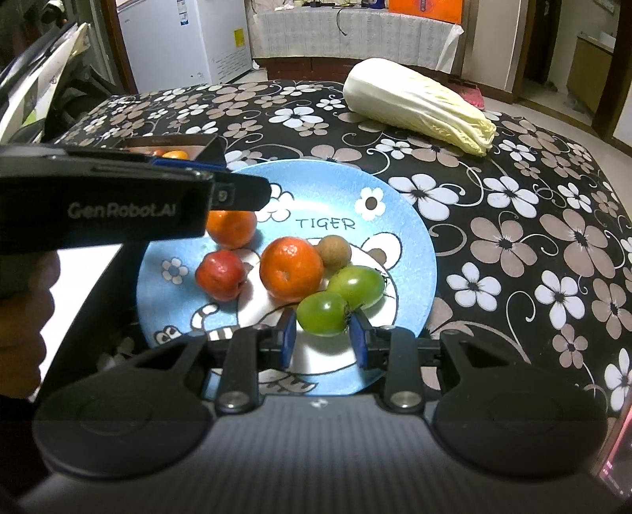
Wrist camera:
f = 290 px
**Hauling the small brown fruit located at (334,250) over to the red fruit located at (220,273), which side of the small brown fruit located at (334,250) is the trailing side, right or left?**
Right.

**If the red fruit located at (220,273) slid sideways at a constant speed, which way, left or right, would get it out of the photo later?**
Right.

